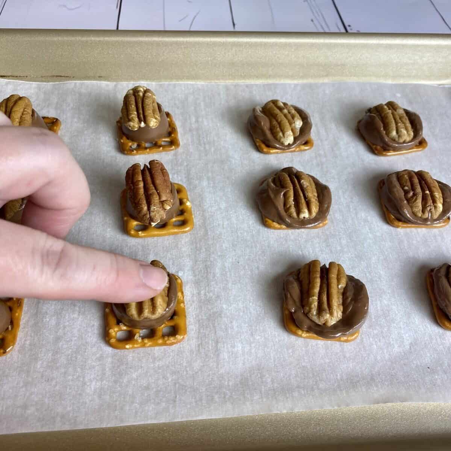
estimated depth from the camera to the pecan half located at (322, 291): 266 mm
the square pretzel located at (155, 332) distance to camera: 262 mm
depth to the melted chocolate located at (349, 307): 265 mm
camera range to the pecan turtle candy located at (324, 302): 264 mm
